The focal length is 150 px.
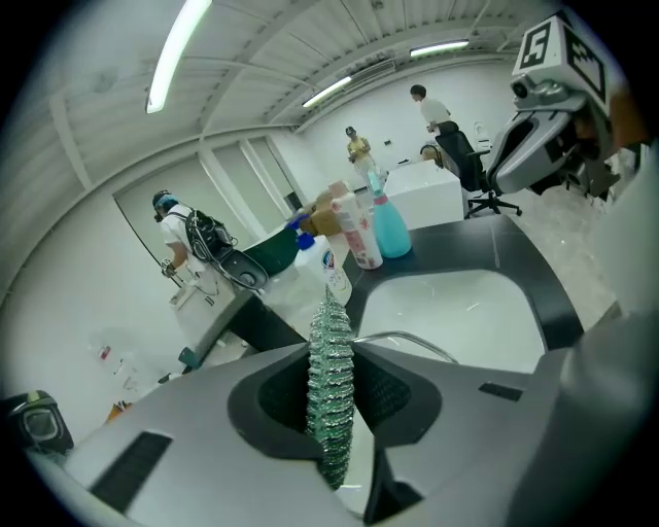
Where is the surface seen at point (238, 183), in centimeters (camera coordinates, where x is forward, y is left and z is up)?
(252.8, 173.3, 158.6)

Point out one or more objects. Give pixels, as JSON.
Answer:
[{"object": "scrubber", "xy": [333, 392]}]

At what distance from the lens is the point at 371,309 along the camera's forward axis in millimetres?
310

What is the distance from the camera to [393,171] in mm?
2258

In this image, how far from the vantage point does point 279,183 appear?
132.35 inches

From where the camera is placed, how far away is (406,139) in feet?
9.984

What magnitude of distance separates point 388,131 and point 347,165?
1.459 metres

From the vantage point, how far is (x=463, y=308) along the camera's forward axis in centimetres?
22.3

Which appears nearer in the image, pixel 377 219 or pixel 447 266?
pixel 447 266

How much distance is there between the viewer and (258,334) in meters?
0.161

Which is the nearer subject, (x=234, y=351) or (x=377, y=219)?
(x=377, y=219)

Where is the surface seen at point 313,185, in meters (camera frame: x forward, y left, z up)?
(4.147, 0.443, 2.312)

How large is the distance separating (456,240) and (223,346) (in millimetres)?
2377

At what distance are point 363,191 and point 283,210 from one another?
249.2cm

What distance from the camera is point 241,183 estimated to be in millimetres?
2585

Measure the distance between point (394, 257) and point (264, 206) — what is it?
3.277 m

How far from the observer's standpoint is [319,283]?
0.283 metres

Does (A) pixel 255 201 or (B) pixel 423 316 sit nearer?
(B) pixel 423 316
